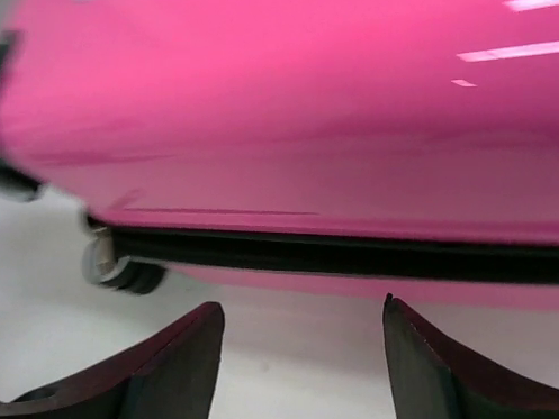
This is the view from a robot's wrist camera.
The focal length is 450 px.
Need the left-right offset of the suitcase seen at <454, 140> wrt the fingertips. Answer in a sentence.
Relative to the jaws, the side-to-side position of the suitcase seen at <454, 140> is 0.048m right.
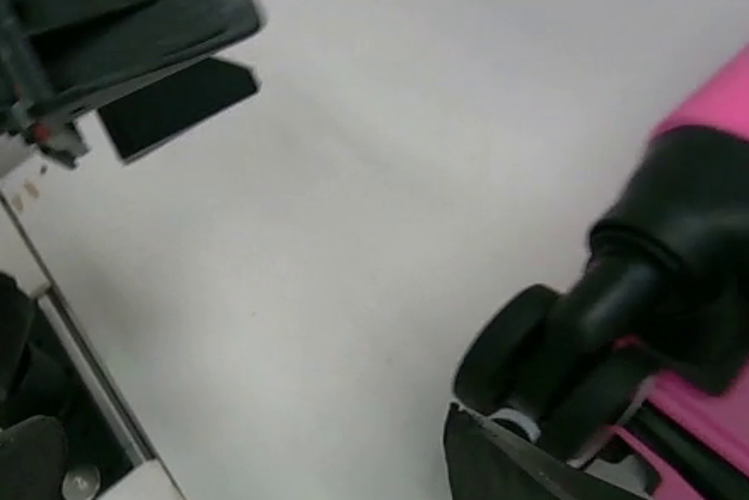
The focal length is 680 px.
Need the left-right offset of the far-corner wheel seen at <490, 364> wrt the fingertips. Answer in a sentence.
Relative to the jaws, the side-to-side position of the far-corner wheel seen at <490, 364> is 0.079m right.
